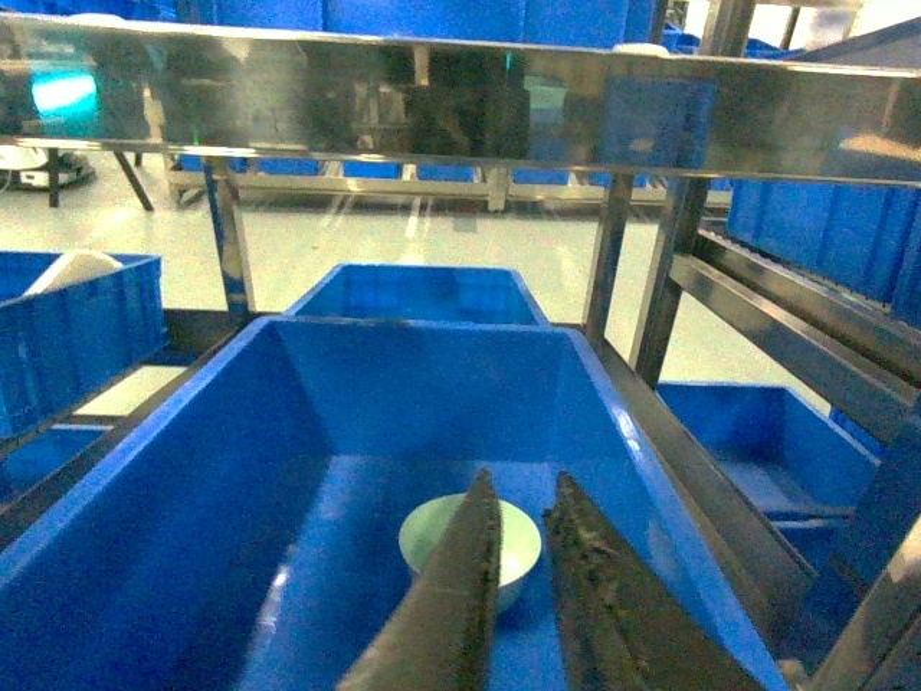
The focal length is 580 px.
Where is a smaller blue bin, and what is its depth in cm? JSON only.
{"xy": [356, 291], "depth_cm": 105.5}
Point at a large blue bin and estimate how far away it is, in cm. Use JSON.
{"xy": [75, 337], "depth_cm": 81.0}
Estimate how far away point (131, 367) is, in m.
0.965
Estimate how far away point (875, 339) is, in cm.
55.6
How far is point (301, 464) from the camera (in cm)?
65.6
